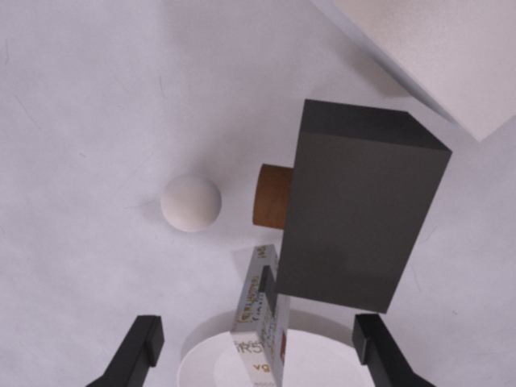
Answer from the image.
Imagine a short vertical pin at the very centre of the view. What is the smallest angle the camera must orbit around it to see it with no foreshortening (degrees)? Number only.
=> 61
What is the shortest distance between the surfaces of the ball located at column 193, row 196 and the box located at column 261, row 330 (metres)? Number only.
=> 0.042
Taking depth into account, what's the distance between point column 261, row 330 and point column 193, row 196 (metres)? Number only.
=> 0.090
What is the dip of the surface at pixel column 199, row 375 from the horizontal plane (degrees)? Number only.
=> 28
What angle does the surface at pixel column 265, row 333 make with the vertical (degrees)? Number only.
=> 0
